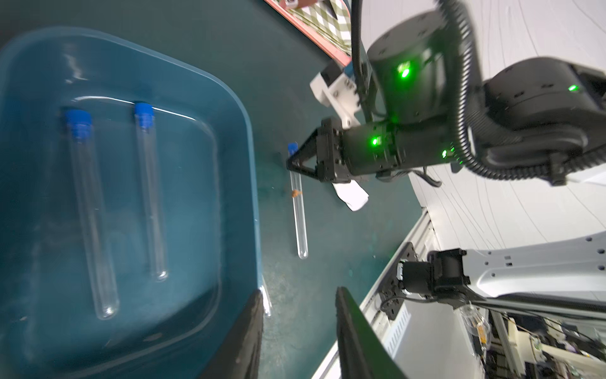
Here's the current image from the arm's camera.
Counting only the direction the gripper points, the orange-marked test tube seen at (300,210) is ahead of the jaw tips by 0.21 meters.
